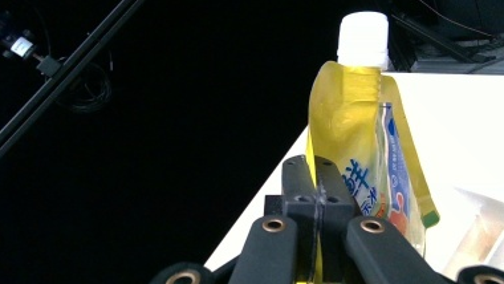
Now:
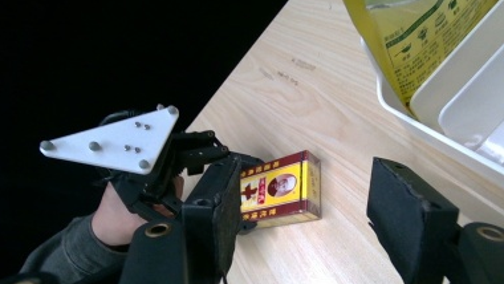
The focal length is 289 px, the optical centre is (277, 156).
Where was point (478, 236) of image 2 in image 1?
on the gripper
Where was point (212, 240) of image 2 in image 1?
on the gripper
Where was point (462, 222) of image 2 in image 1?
out of view
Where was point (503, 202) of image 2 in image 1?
out of view
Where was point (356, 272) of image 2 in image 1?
out of view
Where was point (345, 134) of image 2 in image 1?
out of view
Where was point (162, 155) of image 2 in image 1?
out of view
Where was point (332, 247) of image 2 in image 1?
out of view
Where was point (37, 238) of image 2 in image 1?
out of view
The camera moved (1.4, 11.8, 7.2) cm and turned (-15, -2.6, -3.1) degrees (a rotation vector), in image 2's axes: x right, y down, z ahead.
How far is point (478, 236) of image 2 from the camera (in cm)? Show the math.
Match in image 1: it moves with the camera, so can't triangulate
Depth ≈ 6.4 cm
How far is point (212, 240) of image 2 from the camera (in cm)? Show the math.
Match in image 1: it moves with the camera, so can't triangulate
Depth ≈ 7.1 cm
